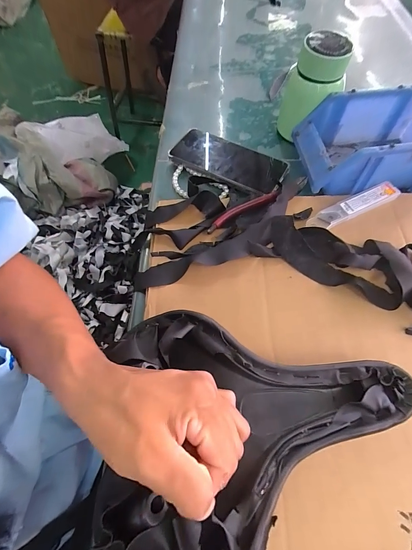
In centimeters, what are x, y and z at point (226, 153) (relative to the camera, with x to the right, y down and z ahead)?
(3.0, -17.6, 39.4)

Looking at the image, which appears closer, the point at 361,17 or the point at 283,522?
the point at 283,522

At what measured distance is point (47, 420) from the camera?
325mm

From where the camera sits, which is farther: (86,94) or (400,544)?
(86,94)

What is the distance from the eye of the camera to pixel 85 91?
2.147 metres

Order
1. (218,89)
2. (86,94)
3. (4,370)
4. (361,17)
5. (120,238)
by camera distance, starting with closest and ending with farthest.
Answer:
1. (4,370)
2. (218,89)
3. (361,17)
4. (120,238)
5. (86,94)

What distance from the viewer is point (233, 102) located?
1.601ft

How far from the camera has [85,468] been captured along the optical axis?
357 millimetres

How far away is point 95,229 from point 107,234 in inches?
3.01

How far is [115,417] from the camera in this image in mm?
143

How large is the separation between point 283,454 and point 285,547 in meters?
0.075

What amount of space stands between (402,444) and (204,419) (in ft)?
0.622

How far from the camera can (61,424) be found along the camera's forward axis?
336 mm

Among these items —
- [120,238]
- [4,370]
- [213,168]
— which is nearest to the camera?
[4,370]

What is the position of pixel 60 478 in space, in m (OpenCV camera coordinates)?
(-0.171, 0.241, 0.319)

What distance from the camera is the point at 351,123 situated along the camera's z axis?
39.5cm

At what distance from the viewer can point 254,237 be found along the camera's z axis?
314 millimetres

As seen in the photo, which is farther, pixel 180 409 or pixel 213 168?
pixel 213 168

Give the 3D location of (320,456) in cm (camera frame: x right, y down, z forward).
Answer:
(9.3, 14.8, 22.1)

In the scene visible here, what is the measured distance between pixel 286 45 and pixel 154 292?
65.1 centimetres

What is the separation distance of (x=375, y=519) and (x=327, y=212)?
0.292 m

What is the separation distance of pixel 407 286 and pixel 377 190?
0.137 m

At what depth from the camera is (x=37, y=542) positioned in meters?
0.293
